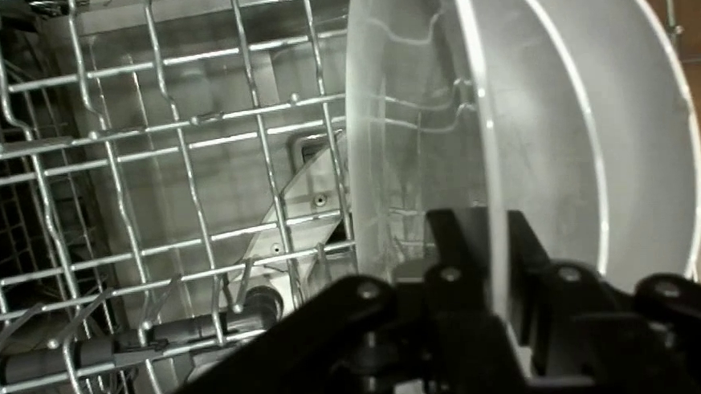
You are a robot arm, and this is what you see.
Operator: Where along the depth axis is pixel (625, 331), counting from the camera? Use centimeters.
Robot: 9.9 centimeters.
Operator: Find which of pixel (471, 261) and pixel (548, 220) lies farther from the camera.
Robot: Pixel (548, 220).
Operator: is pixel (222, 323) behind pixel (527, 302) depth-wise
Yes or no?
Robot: Yes.
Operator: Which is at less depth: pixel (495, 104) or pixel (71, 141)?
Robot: Pixel (495, 104).
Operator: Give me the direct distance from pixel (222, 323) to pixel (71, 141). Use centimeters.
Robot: 13.7 centimeters.
